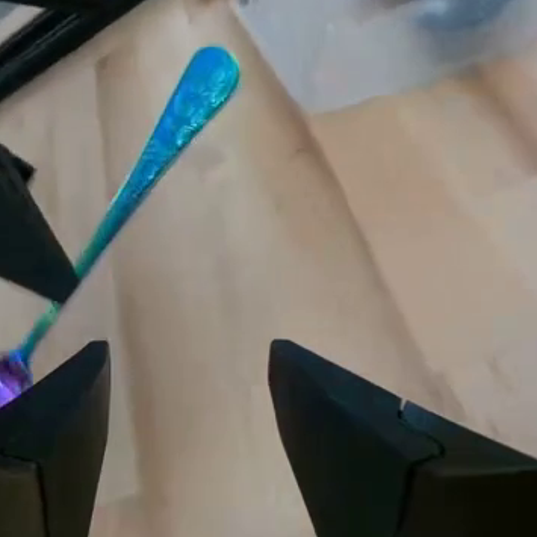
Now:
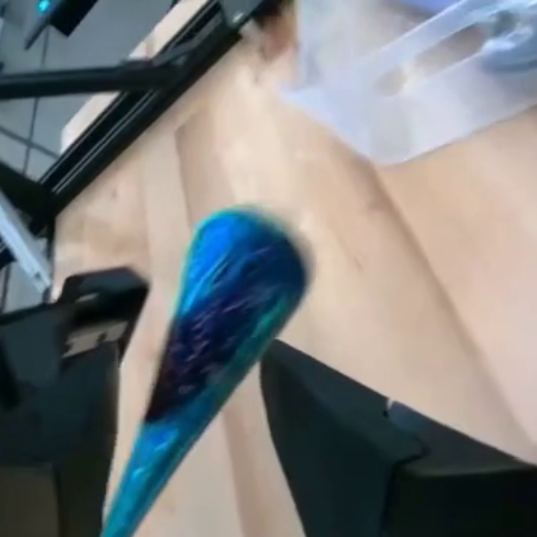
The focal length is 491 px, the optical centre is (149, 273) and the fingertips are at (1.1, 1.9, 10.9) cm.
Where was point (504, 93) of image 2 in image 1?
[432, 51]
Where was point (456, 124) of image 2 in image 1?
[386, 77]
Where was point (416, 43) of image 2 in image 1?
out of view
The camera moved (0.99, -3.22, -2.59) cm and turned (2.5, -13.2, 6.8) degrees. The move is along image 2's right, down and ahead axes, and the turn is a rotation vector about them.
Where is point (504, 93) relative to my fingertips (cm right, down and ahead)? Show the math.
In image 1: (432, 51)
Lens distortion: small
With the camera's turn undone = (432, 51) rotated by (-2.5, 13.2, -6.8) degrees = (565, -4)
Shift in y = -4 − 93 = -97 px
Pixels from centre = -4 − 273 = -277 px
Depth = (focal length × move down − pixels from centre × move ahead) ÷ shift = (491 × (-3.22) − (-277) × (-2.59)) ÷ (-97) = (-1581.02 − 717.43) ÷ (-97) = -2298.45 ÷ (-97) = 23.7 cm
Right of the camera ≈ 17.4 cm
Down from the camera ≈ -8.8 cm
From the fingertips = (right, down, depth) − fingertips = (17.4, -8.8, 23.7) − (1.1, 1.9, 10.9) = (16.3, -10.7, 12.8) cm
Would the fingertips close on that exact spot? no
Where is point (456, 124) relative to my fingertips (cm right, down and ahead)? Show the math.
In image 1: (386, 77)
Lens distortion: small
With the camera's turn undone = (386, 77) rotated by (-2.5, 13.2, -6.8) degrees = (510, 37)
Shift in y = 37 − 124 = -87 px
Pixels from centre = 37 − 273 = -236 px
Depth = (focal length × move down − pixels from centre × move ahead) ÷ shift = (491 × (-3.22) − (-236) × (-2.59)) ÷ (-87) = (-1581.02 − 611.24) ÷ (-87) = -2192.26 ÷ (-87) = 25.2 cm
Right of the camera ≈ 15.9 cm
Down from the camera ≈ -7.7 cm
From the fingertips = (right, down, depth) − fingertips = (15.9, -7.7, 25.2) − (1.1, 1.9, 10.9) = (14.8, -9.6, 14.3) cm
Would the fingertips close on that exact spot? no
